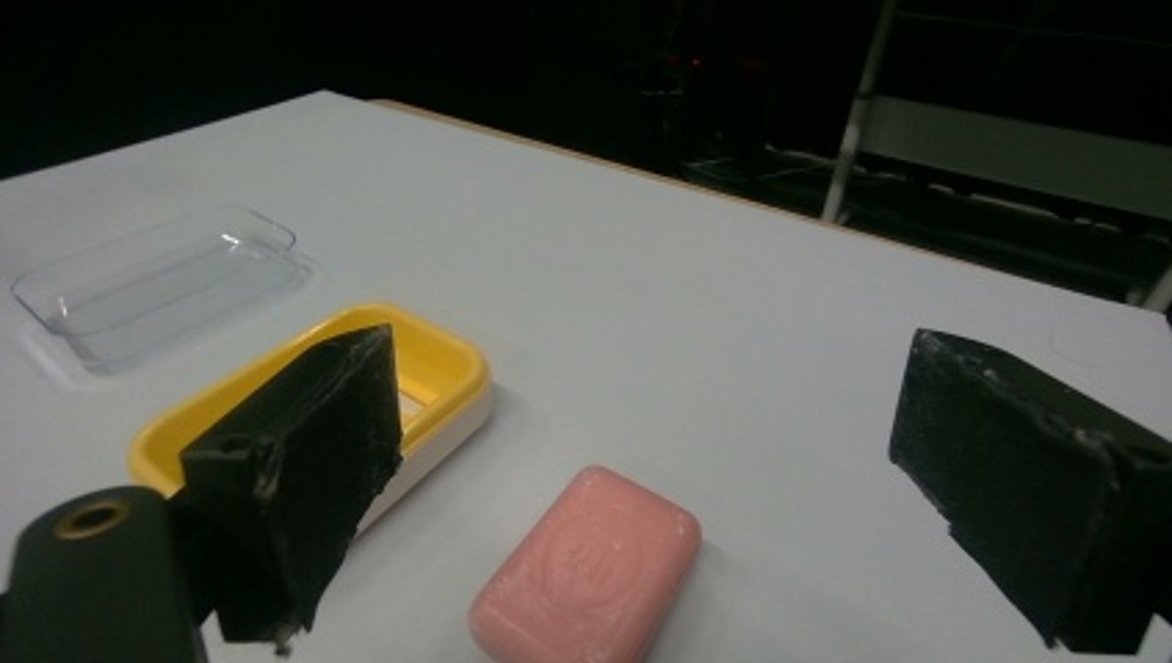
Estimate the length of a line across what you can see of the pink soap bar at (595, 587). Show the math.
Physical size ≈ 5.2 cm
Opposite edges: (519, 547), (658, 620)
Size in the image = √((658 − 519)² + (620 − 547)²) = 157 px
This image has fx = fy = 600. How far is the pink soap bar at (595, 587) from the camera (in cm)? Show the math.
Distance from the camera = focal length × physical size ÷ size in the image = 600 × 5.2 ÷ 157 = 19.9 cm
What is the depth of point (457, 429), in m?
0.26
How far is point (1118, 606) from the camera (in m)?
0.06
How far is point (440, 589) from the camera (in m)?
0.22
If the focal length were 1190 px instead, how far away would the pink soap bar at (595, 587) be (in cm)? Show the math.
Distance from the camera = focal length × physical size ÷ size in the image = 1190 × 5.2 ÷ 157 = 39.4 cm
